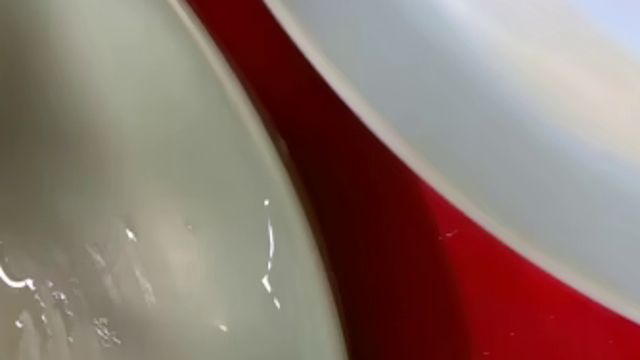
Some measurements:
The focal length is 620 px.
<question>What's the range from the camera to the surface at (39, 234)?
A. 2.3 centimeters
B. 1.1 centimeters
C. 10.9 centimeters
D. 5.1 centimeters</question>
<answer>C.</answer>
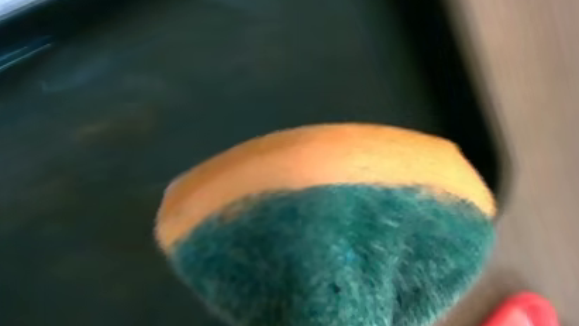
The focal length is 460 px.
<question>What's the range from the camera to the surface at (443, 127)?
A. 49.3 centimeters
B. 91.8 centimeters
C. 26.5 centimeters</question>
<answer>C.</answer>
